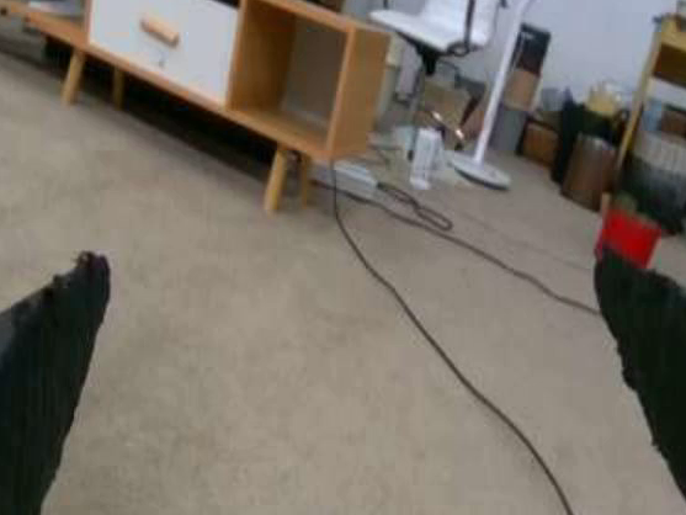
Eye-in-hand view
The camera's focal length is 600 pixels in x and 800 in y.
Which is farther out, the surface at <443, 497> or the surface at <33, 41>?
A: the surface at <33, 41> B: the surface at <443, 497>
A
Can you tell if the surface at <262, 25> is more than 200 centimetres away from the camera?
A: No B: Yes
A
depth of the surface at <41, 212>
A: 106 centimetres B: 72 centimetres
A
At what distance from the camera does the surface at <596, 16> appear?
A: 385 centimetres B: 207 centimetres C: 111 centimetres
A
